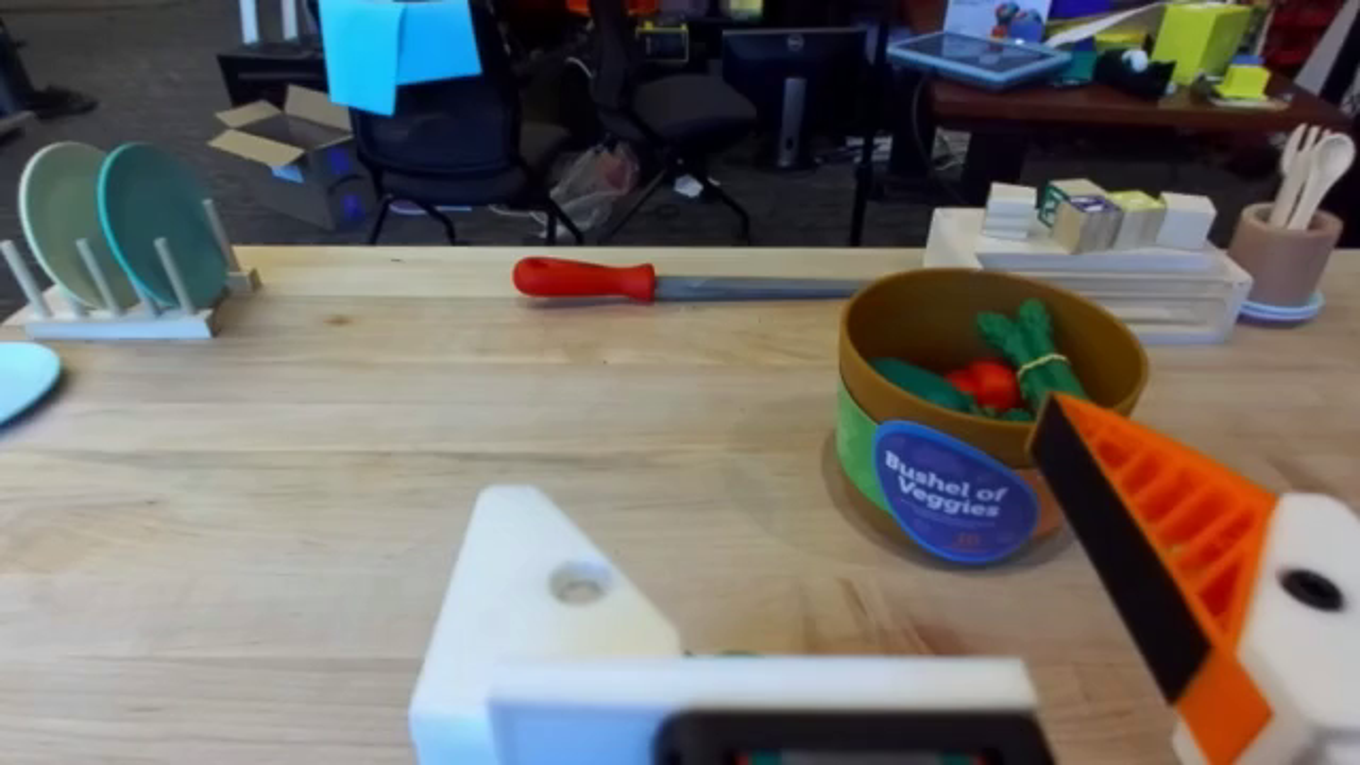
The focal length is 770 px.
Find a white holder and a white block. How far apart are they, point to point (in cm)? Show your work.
White holder: at (54, 317), depth: about 54.7 cm
White block: at (1193, 213), depth: about 52.7 cm
Offset across the image: about 79.5 cm
Depth offset = 54.7 - 52.7 = 2.0 cm
Total distance = sqrt(offset across the image^2 + depth offset^2) = sqrt(79.5^2 + 2.0^2) = 79.5 cm
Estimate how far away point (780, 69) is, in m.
2.988
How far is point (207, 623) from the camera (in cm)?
35.4
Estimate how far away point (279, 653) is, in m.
0.341
